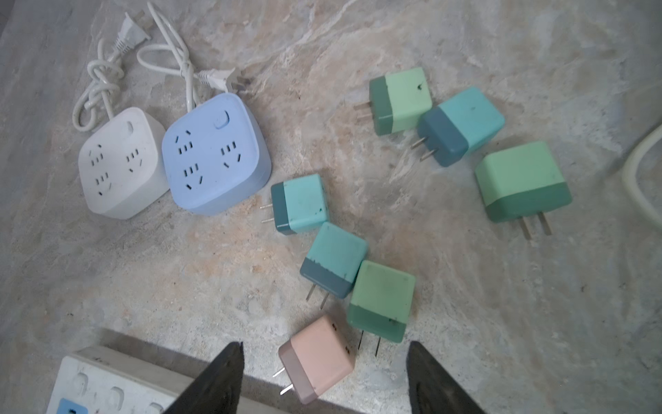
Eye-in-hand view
Give me the direct distance from the point at (490, 394) to the point at (392, 46).
1: 29.1 cm
2: 48.6 cm
Answer: 1
Work out which of the point at (443, 128) and the point at (392, 46) is closer to the camera.
1: the point at (443, 128)
2: the point at (392, 46)
Answer: 1
Could you figure out which of the point at (148, 213) and the point at (421, 248) is farther away?
1: the point at (148, 213)
2: the point at (421, 248)
Answer: 1
The point at (268, 384): less than 10 cm from camera?
1: Yes
2: No
Answer: 2
Next, the distance between the point at (268, 384) and the point at (421, 248).
1: 8.9 cm
2: 16.9 cm
Answer: 2
If I'm looking through this camera, how far away is the point at (508, 182)?
1: 8.0 cm
2: 16.3 cm
Answer: 2
Estimate depth: the point at (490, 394).
1: 35.7 cm
2: 16.3 cm
Answer: 2
Give me the direct distance from the point at (443, 128) to the point at (508, 182).
1: 11.0 cm
2: 5.8 cm
Answer: 2
